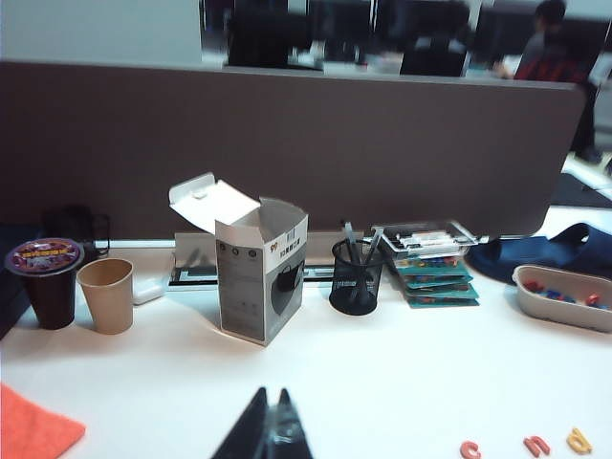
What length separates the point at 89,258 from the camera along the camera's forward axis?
80.2 centimetres

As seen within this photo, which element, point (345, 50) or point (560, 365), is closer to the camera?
point (560, 365)

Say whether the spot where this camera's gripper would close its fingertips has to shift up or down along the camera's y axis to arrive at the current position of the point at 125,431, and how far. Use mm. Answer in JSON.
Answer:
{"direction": "down", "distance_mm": 194}

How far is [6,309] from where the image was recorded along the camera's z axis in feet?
2.080

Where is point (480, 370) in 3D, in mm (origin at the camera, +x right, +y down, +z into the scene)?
(239, 201, 628)

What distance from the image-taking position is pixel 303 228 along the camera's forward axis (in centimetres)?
65.6

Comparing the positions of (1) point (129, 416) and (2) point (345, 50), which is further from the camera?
(2) point (345, 50)

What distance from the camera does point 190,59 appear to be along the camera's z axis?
2088 millimetres

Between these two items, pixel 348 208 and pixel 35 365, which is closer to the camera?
pixel 35 365

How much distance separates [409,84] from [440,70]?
1.848 m

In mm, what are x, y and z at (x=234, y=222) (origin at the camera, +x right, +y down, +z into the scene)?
(-117, -12, 637)

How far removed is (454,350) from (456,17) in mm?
2753

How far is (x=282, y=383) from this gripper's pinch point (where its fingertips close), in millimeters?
517

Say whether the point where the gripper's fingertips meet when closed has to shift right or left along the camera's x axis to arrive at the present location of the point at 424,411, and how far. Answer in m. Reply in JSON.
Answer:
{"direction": "right", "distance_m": 0.149}

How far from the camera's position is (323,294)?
0.777 m

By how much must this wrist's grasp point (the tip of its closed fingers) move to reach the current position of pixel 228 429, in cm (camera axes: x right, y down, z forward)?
(-9.2, 19.7, 41.9)

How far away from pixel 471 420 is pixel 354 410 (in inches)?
5.82

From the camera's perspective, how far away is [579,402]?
0.584 m

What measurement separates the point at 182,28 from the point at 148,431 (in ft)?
6.458

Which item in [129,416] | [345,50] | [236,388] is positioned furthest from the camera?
[345,50]

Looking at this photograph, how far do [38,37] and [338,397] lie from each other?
213.0cm

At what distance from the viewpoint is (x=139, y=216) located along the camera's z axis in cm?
83.4

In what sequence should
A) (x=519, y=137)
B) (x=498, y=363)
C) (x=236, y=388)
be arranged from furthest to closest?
(x=519, y=137)
(x=498, y=363)
(x=236, y=388)

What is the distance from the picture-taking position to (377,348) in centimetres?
65.6

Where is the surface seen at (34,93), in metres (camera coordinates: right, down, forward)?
(-0.454, -0.223, 0.707)

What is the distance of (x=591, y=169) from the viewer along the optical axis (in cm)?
156.6

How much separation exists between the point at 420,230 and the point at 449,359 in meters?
0.285
